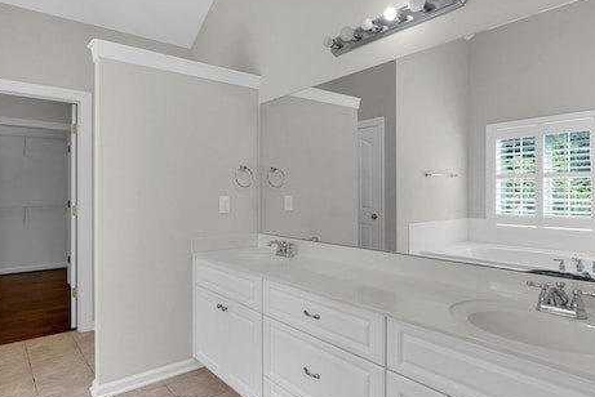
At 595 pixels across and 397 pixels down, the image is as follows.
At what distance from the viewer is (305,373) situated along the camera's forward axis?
1723 mm

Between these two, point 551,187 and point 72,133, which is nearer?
point 551,187

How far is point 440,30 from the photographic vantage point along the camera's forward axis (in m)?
1.73

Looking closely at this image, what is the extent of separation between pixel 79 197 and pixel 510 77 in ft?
11.0

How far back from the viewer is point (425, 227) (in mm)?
1839

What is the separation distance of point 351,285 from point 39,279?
5.41 m

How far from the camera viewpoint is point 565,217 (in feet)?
4.75

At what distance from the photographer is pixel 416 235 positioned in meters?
1.88

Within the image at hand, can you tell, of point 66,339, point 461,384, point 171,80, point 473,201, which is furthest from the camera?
point 66,339

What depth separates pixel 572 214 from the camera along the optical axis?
1.43 meters

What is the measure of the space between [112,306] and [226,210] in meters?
0.91

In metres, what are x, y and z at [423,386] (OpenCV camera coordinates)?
(0.39, 0.58, 1.24)

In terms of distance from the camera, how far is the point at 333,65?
2.30m

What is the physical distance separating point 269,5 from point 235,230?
1.58 metres

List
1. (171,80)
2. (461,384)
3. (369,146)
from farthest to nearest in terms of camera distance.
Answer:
(171,80), (369,146), (461,384)

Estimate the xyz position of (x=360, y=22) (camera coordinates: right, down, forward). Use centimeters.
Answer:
(34, -93, 212)

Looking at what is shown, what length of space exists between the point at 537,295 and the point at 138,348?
7.29ft

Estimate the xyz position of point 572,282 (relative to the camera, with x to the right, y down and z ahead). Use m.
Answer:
(0.95, 0.29, 1.37)

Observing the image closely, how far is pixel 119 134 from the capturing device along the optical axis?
2420 millimetres

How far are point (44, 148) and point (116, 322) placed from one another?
491 centimetres

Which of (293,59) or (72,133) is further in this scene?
(72,133)

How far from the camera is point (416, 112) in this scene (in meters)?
1.93

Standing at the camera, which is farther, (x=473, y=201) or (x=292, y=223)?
(x=292, y=223)
